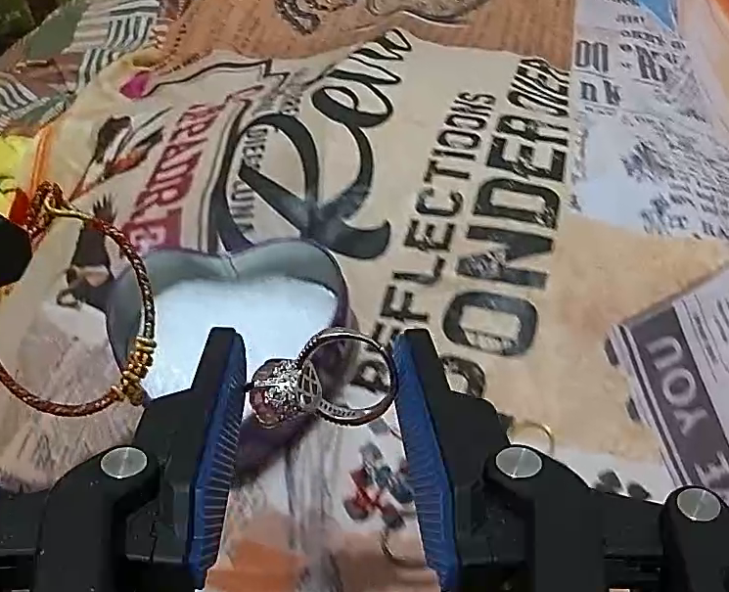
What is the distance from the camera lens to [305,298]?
25.1cm

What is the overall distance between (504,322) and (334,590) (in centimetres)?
13.1

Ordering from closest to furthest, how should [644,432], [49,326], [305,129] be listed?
[644,432] < [49,326] < [305,129]

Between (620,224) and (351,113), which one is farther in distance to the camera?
(351,113)

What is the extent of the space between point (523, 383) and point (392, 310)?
6.7 centimetres

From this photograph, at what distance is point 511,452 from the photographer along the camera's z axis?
0.280 ft

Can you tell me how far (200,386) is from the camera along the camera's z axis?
100mm

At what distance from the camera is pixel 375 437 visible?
0.236 meters

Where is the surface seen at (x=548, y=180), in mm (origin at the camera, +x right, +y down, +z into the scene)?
(93, -56, 292)

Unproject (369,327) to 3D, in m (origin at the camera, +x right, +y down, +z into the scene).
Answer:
(0.002, 0.014, 0.270)

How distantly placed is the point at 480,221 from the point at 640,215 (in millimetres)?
82

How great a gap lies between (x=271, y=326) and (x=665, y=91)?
0.377m

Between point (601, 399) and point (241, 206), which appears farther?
point (241, 206)

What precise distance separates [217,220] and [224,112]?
10.5cm

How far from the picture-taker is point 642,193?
0.935 ft

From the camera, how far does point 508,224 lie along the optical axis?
0.277 meters

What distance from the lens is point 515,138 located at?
31.5 cm

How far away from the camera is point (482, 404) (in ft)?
0.327

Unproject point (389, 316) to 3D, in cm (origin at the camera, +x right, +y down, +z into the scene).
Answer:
(1.1, 0.9, 27.0)

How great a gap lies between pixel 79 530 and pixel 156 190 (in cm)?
29.4

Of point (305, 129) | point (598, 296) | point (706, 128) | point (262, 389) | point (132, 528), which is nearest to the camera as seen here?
point (132, 528)

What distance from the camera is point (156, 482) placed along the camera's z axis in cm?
7.8
